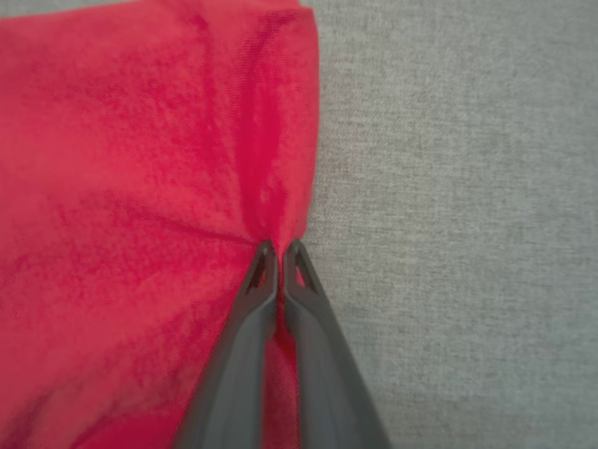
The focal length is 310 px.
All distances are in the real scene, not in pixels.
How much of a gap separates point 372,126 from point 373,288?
5.7 cm

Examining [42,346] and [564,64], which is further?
[564,64]

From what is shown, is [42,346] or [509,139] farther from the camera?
[509,139]

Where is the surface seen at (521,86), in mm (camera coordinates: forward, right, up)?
(123, 85, 53)

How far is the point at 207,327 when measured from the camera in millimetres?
96

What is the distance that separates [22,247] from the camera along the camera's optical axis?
92mm

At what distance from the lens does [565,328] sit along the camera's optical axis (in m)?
0.110

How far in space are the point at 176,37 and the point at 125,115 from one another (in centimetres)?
3.3

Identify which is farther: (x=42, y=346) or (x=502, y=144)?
(x=502, y=144)

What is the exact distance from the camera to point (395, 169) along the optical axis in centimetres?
11.1

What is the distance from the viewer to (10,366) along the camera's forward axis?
88 millimetres

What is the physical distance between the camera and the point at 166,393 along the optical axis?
0.304ft

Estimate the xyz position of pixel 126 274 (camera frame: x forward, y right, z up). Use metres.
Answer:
(0.096, -0.057, -0.016)

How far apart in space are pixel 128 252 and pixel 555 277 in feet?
0.478

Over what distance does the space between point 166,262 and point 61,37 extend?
3.56 inches

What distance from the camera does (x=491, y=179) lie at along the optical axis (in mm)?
114

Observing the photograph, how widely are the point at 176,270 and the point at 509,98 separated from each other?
0.450 ft

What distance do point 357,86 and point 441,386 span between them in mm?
107

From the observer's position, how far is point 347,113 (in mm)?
112

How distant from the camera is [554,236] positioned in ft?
0.373

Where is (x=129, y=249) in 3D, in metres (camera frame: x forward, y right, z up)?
(0.096, -0.056, -0.008)
